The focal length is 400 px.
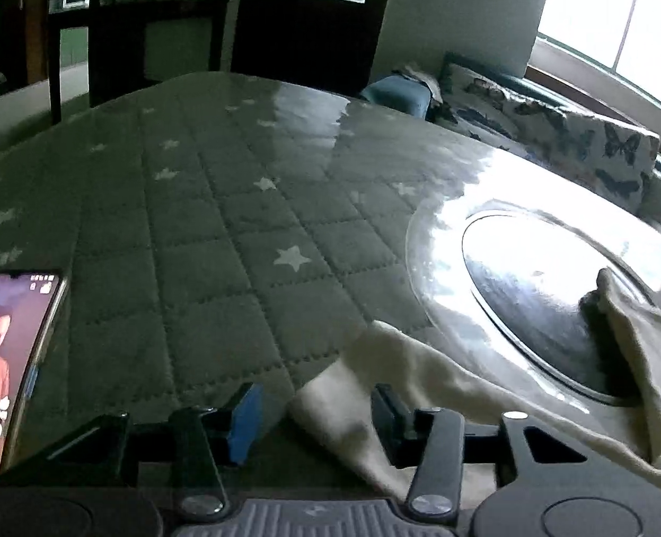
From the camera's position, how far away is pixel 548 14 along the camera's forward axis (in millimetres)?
1928

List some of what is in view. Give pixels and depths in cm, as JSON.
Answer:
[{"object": "round dark inset plate", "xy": [532, 305], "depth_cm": 27.8}]

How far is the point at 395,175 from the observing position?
15.73 inches

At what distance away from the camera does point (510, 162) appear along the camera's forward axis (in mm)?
541

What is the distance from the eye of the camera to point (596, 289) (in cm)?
32.4

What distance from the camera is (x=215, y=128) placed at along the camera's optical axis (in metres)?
0.416

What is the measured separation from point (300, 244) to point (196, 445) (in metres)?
0.198

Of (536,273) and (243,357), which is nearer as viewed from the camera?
(243,357)

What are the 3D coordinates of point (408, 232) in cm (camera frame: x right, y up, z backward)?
(6.3, 3.0, -31.4)

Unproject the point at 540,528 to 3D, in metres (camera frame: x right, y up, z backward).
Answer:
(0.034, -0.041, -0.046)

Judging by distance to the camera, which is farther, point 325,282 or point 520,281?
point 520,281

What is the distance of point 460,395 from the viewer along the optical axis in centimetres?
18.2

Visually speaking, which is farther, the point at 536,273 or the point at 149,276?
the point at 536,273

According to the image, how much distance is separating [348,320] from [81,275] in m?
0.167

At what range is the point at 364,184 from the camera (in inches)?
14.41

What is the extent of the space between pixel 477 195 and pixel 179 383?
363 millimetres

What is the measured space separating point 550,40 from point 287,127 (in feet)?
8.479

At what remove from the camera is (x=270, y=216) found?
293 mm
